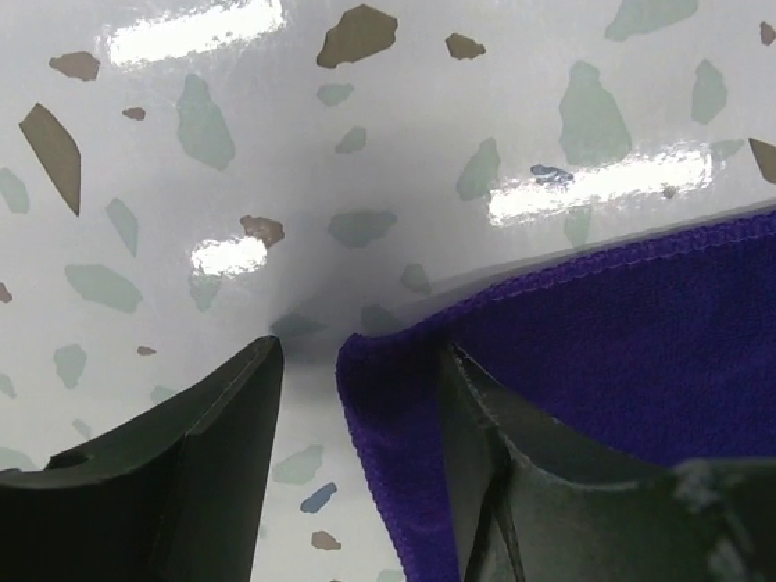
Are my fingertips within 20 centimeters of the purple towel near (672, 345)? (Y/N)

Y.

